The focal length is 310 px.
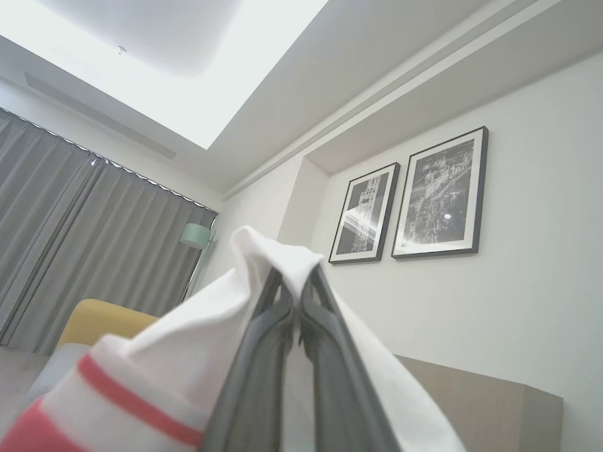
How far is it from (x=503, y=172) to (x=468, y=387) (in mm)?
918

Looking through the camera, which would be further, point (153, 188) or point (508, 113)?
point (153, 188)

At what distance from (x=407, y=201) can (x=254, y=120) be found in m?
1.521

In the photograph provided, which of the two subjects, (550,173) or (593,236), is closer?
(593,236)

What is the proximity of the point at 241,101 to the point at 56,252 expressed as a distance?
241.5cm

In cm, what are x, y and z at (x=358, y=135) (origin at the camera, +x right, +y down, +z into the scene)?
(37.0, -59.2, 204.3)

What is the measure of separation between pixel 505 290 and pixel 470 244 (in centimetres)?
22.9

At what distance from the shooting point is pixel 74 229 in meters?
3.097

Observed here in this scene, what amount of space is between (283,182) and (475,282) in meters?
1.664

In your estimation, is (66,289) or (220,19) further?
(66,289)

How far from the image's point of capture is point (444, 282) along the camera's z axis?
4.222 ft

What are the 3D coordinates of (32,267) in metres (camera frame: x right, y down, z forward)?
(-2.591, 0.393, 2.803)

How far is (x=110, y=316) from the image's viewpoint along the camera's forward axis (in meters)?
2.398

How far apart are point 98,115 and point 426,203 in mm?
3367

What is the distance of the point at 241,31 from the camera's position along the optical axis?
6.324ft

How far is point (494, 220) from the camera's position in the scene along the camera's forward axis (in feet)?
4.041

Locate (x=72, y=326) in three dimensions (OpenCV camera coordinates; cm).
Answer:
(-179.1, 78.3, 228.2)

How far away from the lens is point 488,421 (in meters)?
0.713

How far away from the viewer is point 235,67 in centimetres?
218.4

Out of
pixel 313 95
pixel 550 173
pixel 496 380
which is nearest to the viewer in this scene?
pixel 496 380

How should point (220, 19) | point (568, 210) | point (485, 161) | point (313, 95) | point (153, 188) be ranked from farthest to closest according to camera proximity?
point (153, 188), point (313, 95), point (220, 19), point (485, 161), point (568, 210)

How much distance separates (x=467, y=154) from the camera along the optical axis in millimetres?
1459

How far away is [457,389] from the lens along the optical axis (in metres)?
0.803
